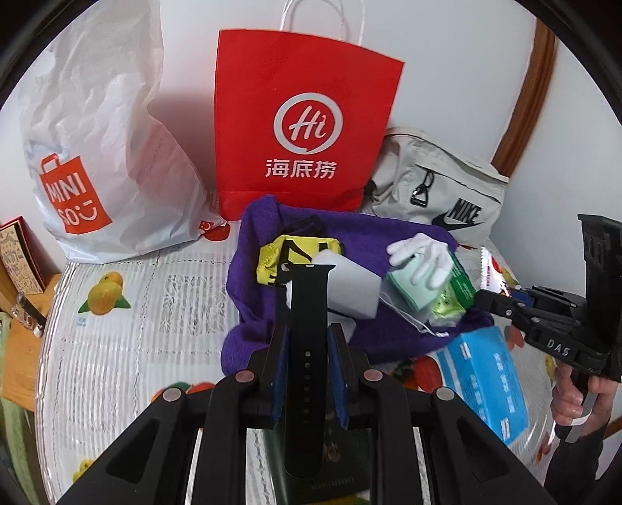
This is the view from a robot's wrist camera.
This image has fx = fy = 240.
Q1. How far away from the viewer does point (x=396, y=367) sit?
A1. roughly 245mm

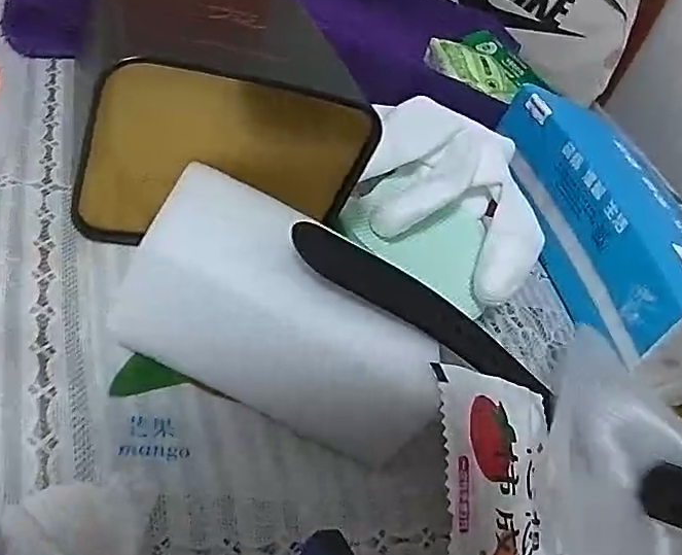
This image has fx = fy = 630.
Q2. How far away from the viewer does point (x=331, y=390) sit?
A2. roughly 150mm

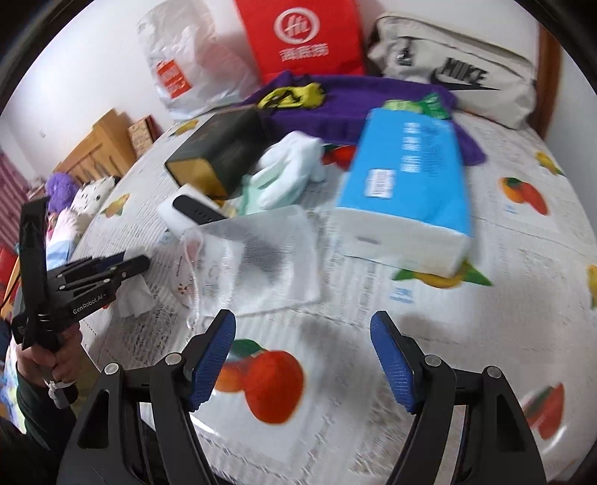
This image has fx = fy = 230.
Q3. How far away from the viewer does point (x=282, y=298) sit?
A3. roughly 170mm

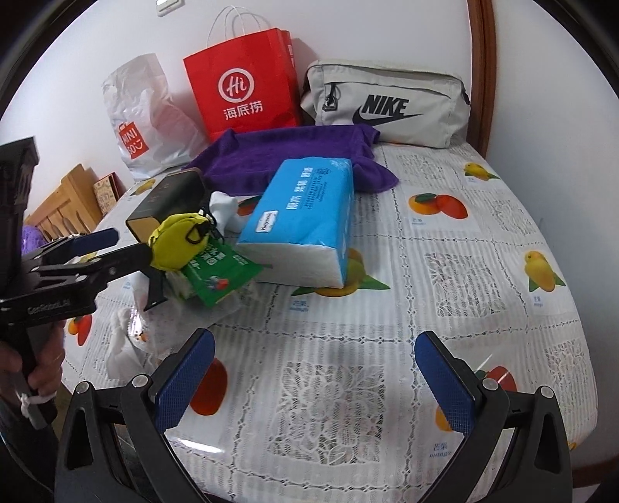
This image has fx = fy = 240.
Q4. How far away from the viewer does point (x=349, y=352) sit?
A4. roughly 176mm

